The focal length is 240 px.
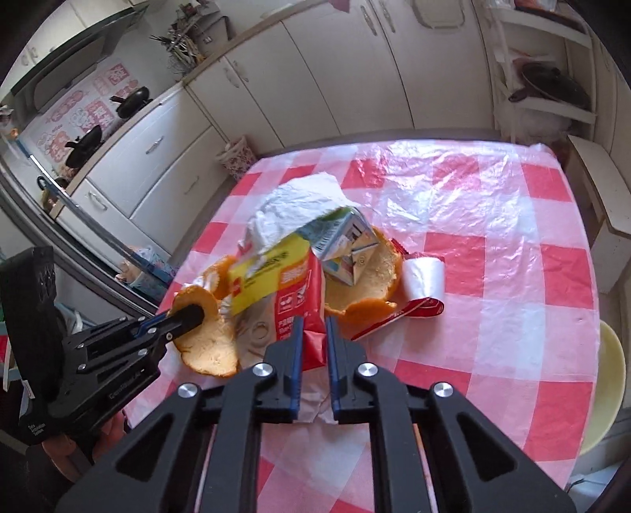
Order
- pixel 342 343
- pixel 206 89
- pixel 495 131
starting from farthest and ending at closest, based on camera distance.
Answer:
pixel 206 89, pixel 495 131, pixel 342 343

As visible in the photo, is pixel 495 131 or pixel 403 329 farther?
pixel 495 131

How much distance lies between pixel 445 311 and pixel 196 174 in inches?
56.41

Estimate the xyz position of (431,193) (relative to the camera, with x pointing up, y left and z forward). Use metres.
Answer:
(0.073, -0.118, 0.220)

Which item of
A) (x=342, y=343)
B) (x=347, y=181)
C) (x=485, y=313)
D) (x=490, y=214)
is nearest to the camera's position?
(x=342, y=343)

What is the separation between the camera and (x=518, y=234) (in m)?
0.155

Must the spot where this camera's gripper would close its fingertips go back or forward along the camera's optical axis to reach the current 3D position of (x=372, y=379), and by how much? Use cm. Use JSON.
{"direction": "back", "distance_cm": 5.6}

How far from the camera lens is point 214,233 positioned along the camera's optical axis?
350 mm

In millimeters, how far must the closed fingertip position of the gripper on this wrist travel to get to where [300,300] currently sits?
20

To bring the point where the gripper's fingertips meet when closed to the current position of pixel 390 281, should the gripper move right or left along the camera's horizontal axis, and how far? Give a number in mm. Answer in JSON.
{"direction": "right", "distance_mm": 49}

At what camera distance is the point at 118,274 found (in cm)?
83.8

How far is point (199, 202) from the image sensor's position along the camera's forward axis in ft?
4.174

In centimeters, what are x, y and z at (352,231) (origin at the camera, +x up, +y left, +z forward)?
(2.3, -2.5, 16.5)

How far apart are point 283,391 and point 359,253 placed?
0.120m

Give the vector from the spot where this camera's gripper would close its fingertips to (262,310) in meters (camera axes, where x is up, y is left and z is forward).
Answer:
(0.006, 0.037, 0.027)

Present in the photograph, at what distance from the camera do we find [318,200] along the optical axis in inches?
7.58

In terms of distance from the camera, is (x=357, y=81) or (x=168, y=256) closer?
(x=357, y=81)

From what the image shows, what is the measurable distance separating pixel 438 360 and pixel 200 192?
4.728 ft

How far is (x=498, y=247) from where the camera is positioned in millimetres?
160

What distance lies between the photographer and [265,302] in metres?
0.156

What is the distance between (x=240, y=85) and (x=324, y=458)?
139.3 cm

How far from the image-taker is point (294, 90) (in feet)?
3.019

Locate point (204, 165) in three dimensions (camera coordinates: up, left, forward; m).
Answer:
(0.588, 0.659, 1.251)

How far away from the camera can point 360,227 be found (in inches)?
6.62

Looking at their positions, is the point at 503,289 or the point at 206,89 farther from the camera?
the point at 206,89

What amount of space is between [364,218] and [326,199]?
3.7 cm

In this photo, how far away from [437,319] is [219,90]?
56.73 inches
